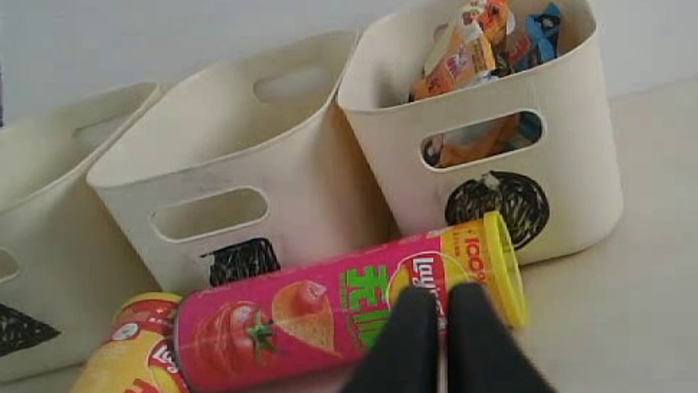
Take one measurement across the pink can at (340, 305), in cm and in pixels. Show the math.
Real span ≈ 21.4 cm
Edges: (174, 343), (517, 266)
Span in the image = √((517 − 174)² + (343 − 266)²) = 352 px
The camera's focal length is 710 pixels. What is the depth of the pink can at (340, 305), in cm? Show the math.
Distance from the camera = focal length × real span ÷ span in the image = 710 × 21.4 ÷ 352 = 43.2 cm
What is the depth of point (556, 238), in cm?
47.5
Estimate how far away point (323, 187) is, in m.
0.476
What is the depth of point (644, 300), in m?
0.426
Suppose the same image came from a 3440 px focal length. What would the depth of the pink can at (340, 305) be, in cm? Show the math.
Distance from the camera = focal length × real span ÷ span in the image = 3440 × 21.4 ÷ 352 = 209.1 cm
